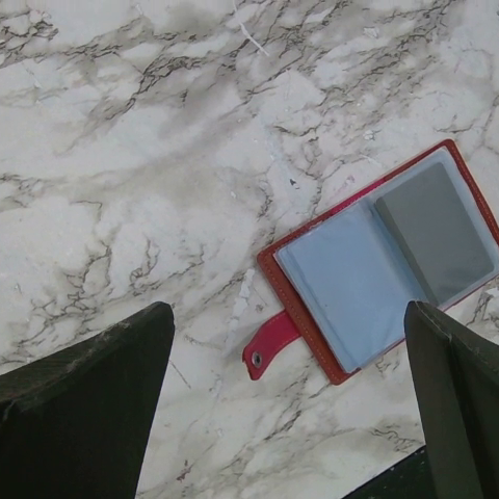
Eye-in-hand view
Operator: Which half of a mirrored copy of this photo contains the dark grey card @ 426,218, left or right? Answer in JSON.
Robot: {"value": "left"}
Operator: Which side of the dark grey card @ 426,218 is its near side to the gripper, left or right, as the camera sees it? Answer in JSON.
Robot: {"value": "left"}
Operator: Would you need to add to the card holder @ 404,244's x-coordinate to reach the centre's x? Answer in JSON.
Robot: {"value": "no"}
